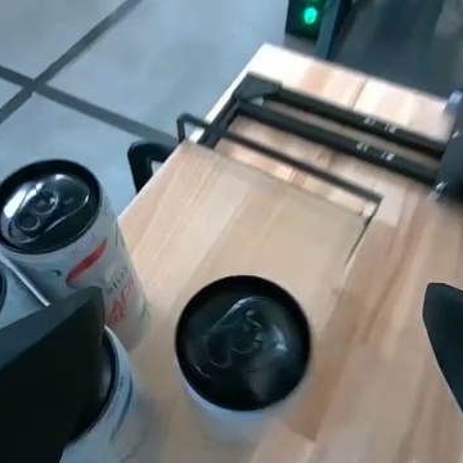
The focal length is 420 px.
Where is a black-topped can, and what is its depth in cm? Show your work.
Position in the image: (241, 341)
Edge pixels: (186, 306), (291, 401)
Span in pixels = √((291 − 186)² + (401 − 306)²) = 142 px
Physical span ≈ 5.5 cm
Distance = focal length × physical span ÷ span in pixels = 420 × 5.5 ÷ 142 = 16.3 cm
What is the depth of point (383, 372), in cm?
45.1
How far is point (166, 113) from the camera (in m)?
1.844
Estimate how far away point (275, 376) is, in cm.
15.5
